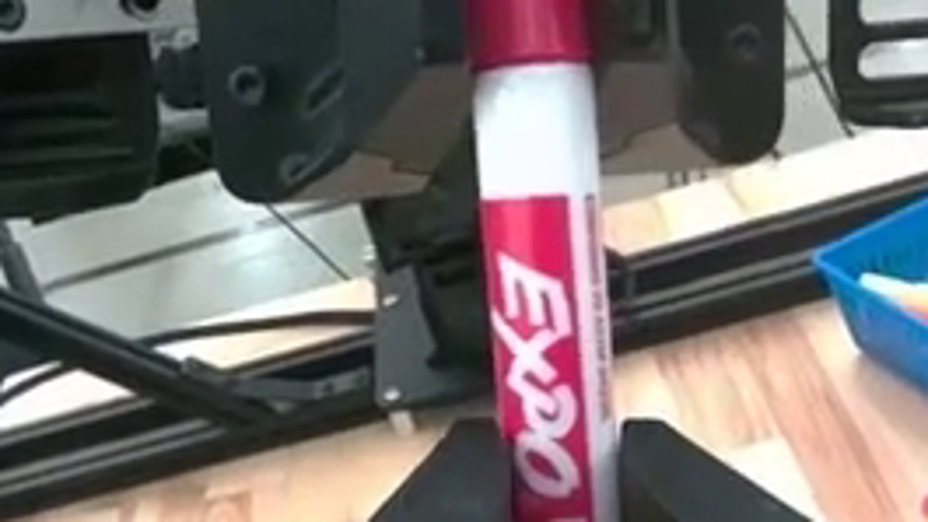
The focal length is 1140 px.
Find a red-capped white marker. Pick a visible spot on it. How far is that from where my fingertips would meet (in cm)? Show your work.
Where the fingertips would meet: pixel (556, 456), depth ≈ 10.9 cm
Red-capped white marker: pixel (516, 152), depth ≈ 10.1 cm
Ahead = object depth − fingertip depth = 10.1 − 10.9 = -0.8 cm
Right of the fingertips ≈ -0.4 cm
Down from the fingertips ≈ -2.8 cm
Distance = √(ahead² + right² + down²) = √((-0.8)² + (-0.4)² + (-2.8)²) = 2.9 cm
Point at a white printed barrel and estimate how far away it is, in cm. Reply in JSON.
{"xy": [551, 467], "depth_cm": 10.1}
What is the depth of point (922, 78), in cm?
18.5
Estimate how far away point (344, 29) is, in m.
0.122
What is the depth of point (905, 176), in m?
0.725
